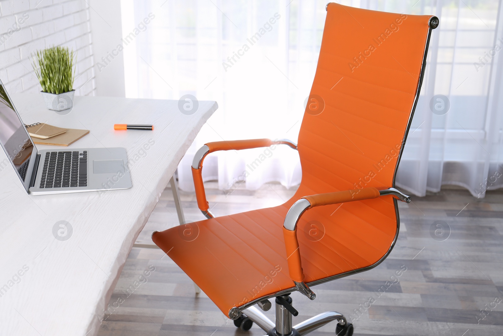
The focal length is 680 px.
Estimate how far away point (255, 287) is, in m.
1.793
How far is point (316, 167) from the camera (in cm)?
220.1
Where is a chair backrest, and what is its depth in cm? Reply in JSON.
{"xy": [357, 134], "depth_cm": 204.5}
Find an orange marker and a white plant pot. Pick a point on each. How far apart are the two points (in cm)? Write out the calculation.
Orange marker: pixel (132, 127), depth ≈ 213.3 cm
White plant pot: pixel (59, 100), depth ≈ 227.6 cm
Gap in the image plane ≈ 28.6 cm
Depth gap = 227.6 - 213.3 = 14.3 cm
Total distance = √(gap in the image plane² + depth gap²) = √(28.6² + 14.3²) = 32.0 cm
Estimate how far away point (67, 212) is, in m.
1.637
